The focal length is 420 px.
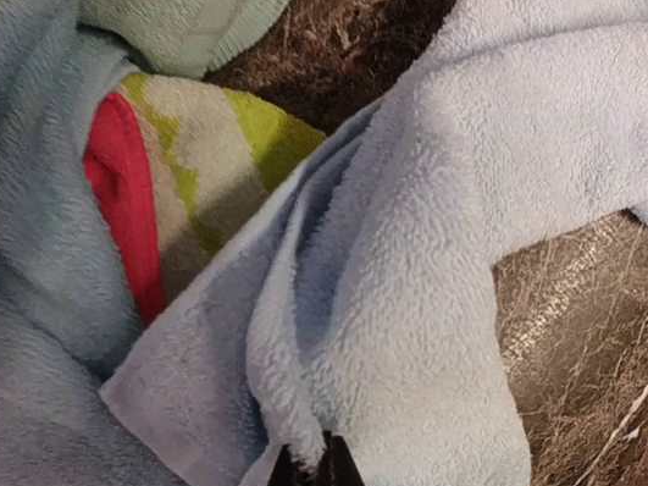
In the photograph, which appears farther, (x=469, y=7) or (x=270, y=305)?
(x=469, y=7)

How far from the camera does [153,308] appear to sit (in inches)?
4.57

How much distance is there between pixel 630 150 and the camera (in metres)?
0.126

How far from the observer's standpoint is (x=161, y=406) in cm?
9.4

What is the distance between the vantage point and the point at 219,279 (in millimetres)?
100

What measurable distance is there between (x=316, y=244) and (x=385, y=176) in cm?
2.5

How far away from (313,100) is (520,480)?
0.527ft

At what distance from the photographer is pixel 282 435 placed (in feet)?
0.274

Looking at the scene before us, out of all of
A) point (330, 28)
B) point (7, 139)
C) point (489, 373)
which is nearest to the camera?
point (7, 139)

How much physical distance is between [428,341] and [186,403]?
0.061 m

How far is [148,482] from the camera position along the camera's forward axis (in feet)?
0.328

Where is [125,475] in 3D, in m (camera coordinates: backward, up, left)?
(-0.097, -0.067, 0.056)

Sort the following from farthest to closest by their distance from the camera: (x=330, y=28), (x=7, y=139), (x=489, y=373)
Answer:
(x=330, y=28), (x=489, y=373), (x=7, y=139)

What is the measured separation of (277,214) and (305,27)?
0.092 meters

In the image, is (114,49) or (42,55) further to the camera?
(114,49)

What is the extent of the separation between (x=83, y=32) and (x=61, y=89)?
0.81 inches

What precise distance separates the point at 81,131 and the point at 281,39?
0.089 meters

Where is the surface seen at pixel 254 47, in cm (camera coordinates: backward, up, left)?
(-15.5, 7.9, 2.8)

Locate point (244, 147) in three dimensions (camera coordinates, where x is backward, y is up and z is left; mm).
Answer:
(-126, 30, 24)

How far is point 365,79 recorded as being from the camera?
15.6 cm

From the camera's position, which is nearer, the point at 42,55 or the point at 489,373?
the point at 42,55

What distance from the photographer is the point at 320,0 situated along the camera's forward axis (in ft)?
0.502

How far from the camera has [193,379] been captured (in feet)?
0.309
